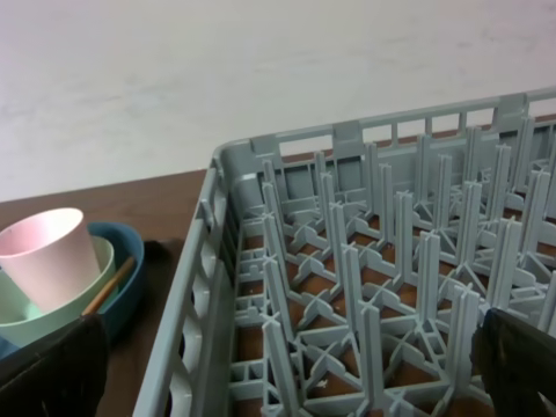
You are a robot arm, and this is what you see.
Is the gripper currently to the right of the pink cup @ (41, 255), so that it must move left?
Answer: yes
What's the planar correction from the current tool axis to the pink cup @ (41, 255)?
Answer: 201 millimetres left / 91 millimetres down
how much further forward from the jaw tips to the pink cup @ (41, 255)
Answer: 187 millimetres
